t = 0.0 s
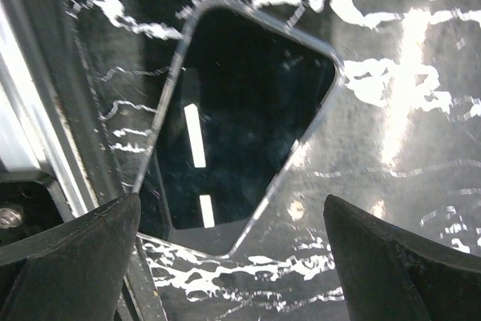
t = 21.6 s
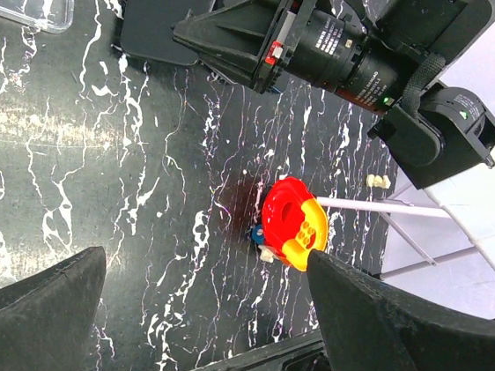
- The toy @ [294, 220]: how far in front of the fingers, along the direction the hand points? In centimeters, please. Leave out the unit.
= 20.0
